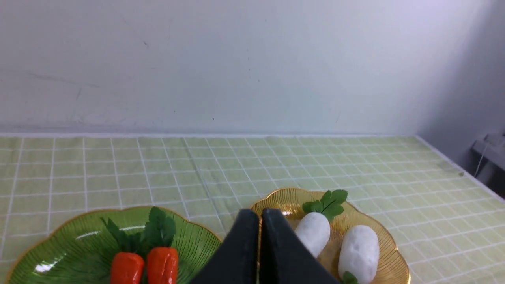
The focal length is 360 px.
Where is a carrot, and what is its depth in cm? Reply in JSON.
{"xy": [162, 256], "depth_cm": 44.3}
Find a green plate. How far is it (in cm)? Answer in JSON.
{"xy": [71, 258], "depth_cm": 43.5}
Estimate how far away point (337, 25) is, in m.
0.785
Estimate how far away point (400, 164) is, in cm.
91.0
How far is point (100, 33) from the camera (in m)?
0.611
